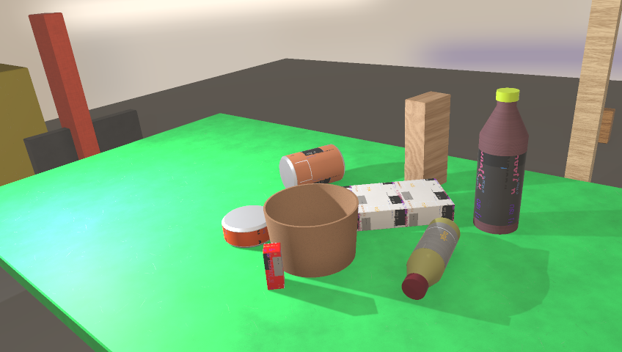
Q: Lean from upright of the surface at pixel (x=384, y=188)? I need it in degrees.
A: roughly 90 deg
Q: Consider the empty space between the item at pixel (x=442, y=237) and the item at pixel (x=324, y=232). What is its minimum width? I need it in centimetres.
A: roughly 8.1 centimetres
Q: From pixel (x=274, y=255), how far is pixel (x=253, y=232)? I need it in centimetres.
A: roughly 11.8 centimetres
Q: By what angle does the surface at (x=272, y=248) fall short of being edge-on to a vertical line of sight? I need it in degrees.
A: roughly 88 deg
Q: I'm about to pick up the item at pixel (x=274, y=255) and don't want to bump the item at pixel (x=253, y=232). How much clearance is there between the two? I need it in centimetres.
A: roughly 8.9 centimetres
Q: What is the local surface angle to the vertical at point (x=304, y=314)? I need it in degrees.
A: roughly 90 deg
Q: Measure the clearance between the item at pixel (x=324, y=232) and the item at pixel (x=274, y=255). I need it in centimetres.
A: roughly 0.7 centimetres
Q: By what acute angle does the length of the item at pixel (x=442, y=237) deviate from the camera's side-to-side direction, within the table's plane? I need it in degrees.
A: roughly 61 deg
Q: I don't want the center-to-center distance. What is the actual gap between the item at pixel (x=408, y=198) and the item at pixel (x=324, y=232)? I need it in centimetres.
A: roughly 1.2 centimetres
